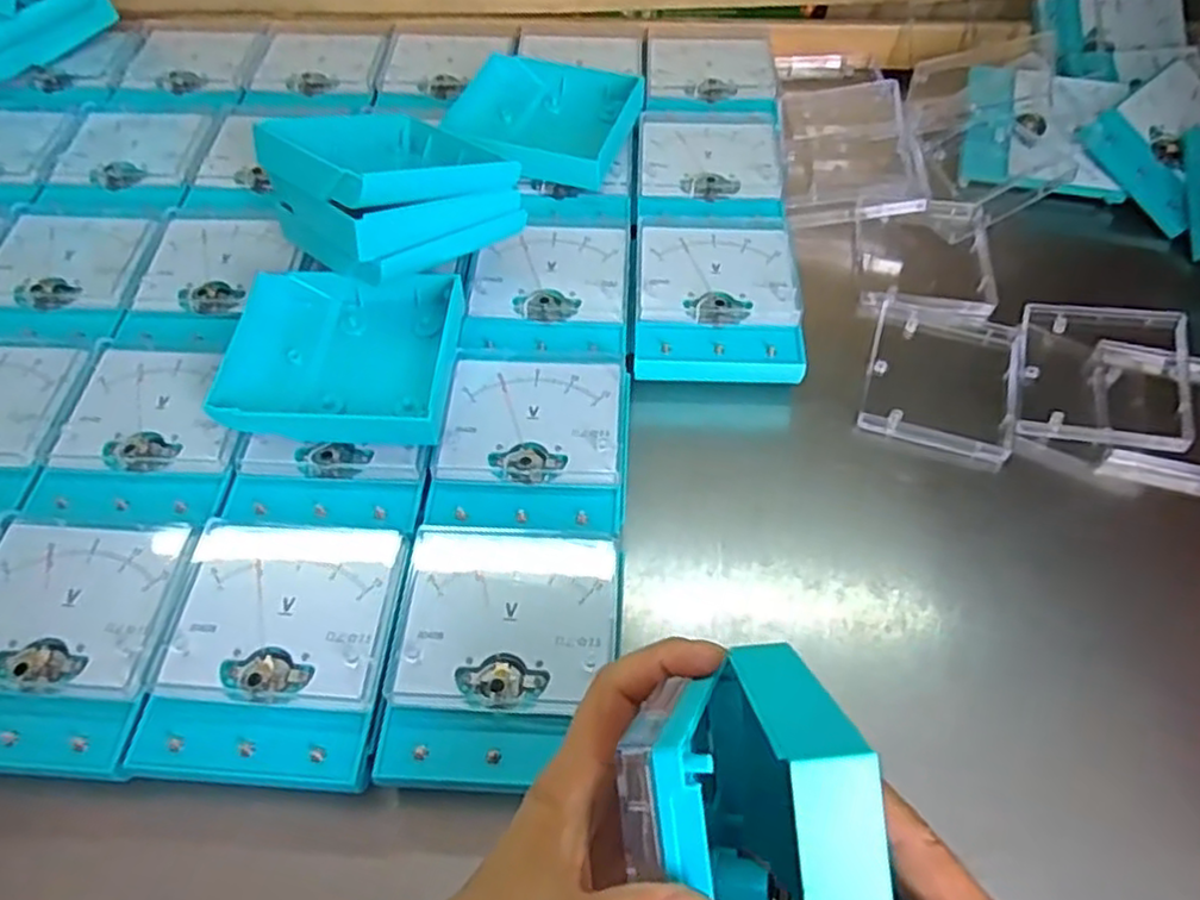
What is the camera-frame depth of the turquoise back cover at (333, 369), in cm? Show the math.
Edge pixels: (223, 358), (455, 359)
True size across the line of sight ≈ 12.8 cm
Apparent size = sqrt((455 - 223)^2 + (359 - 358)^2) = 232 px
Focal length ≈ 790 px
Depth = focal length * true size / apparent size = 790 * 12.8 / 232 = 43.6 cm
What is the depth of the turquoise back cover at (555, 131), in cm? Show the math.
Edge pixels: (453, 102), (629, 137)
True size across the line of sight ≈ 12.5 cm
Apparent size = sqrt((629 - 453)^2 + (137 - 102)^2) = 179 px
Depth = focal length * true size / apparent size = 790 * 12.5 / 179 = 55.2 cm
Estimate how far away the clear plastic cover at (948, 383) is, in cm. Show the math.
Edge pixels: (866, 364), (1017, 400)
True size across the line of sight ≈ 9.4 cm
Apparent size = sqrt((1017 - 866)^2 + (400 - 364)^2) = 155 px
Depth = focal length * true size / apparent size = 790 * 9.4 / 155 = 47.9 cm
